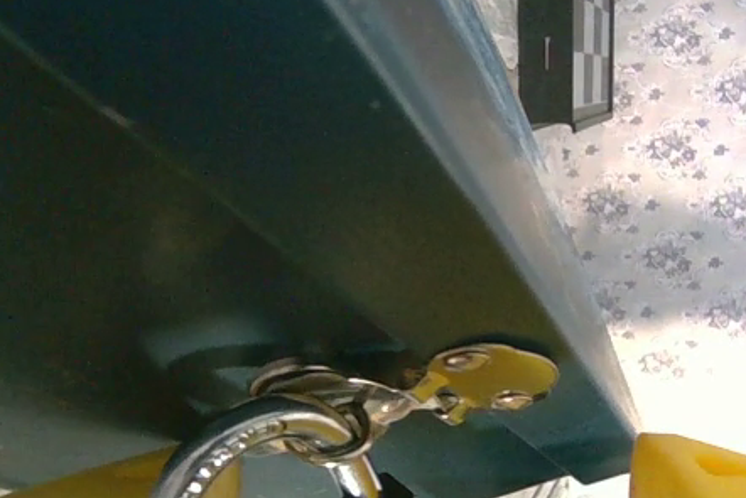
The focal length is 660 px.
> Tell me the distance between the camera and the silver shackle at <193, 495>.
7.2 cm
> Figure out the distance from the fingertips to the latch plate at <488, 373>.
2.3 cm
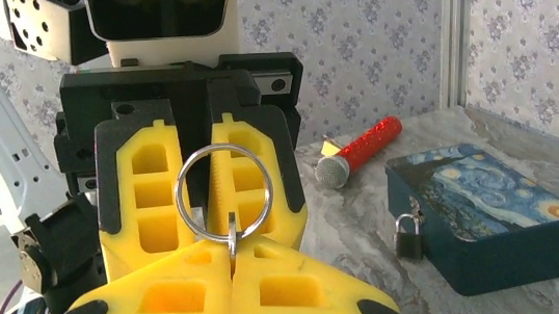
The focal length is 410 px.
> Tell me the distance between the camera and the key at <232, 240>.
8.3 cm
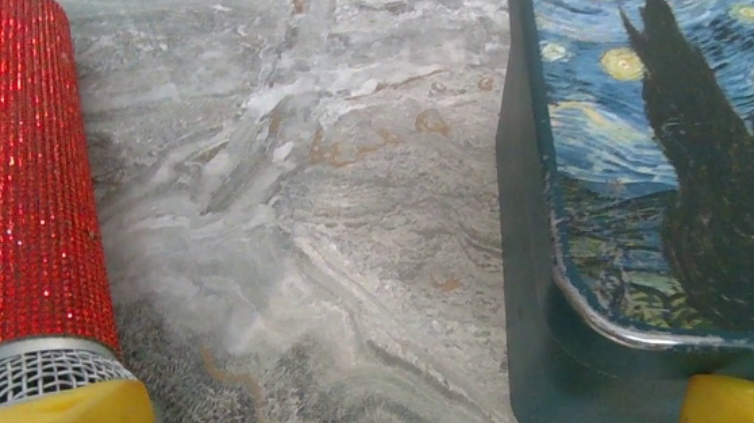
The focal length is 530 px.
> Tell me the distance between the camera and the red glitter microphone at <27, 169>.
15.9 cm
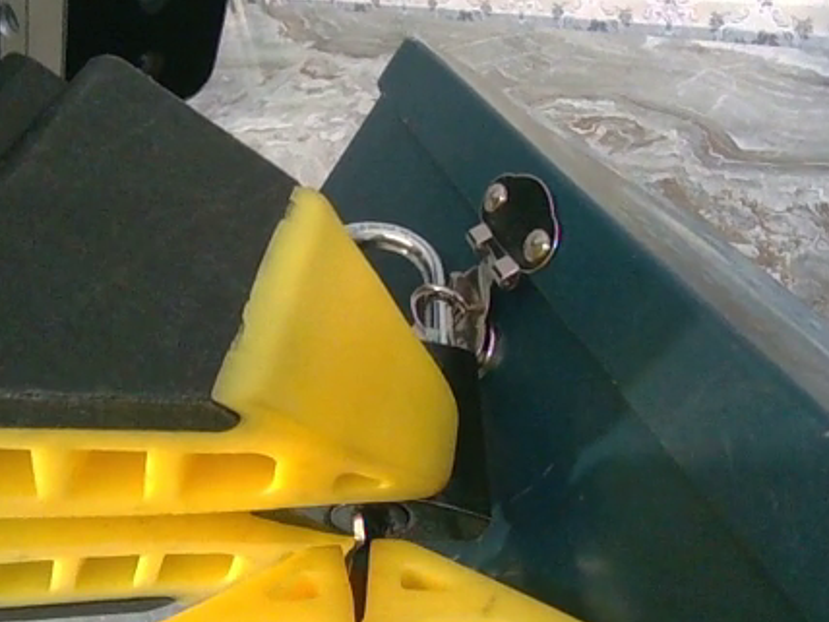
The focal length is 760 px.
> Tell me the distance between the camera and the key at <357, 526>.
10.0 cm
